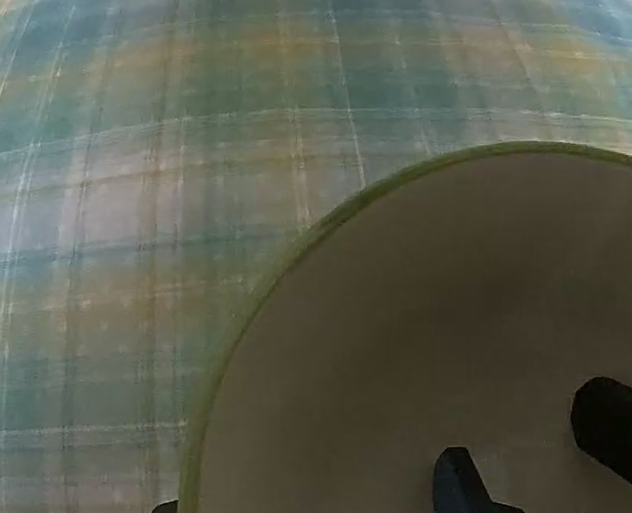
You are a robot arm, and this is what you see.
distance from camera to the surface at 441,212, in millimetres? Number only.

101

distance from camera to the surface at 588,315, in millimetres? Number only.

113

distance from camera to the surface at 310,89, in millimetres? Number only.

233

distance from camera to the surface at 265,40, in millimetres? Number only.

248

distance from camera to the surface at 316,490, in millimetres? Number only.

99

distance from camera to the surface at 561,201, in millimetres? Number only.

102

